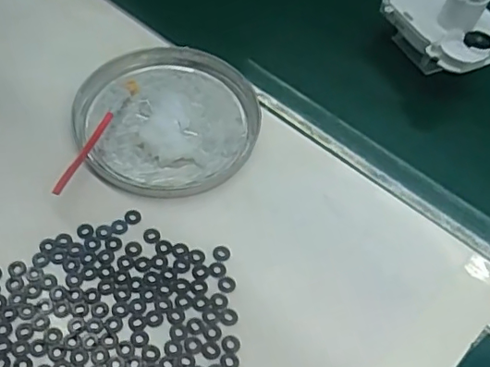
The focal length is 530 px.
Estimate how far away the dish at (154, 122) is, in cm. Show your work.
Edges: (71, 122), (261, 122)
True span ≈ 13.6 cm
Span in pixels = 261 − 71 = 190 px
Distance from the camera = focal length × true span ÷ span in pixels = 530 × 13.6 ÷ 190 = 37.9 cm
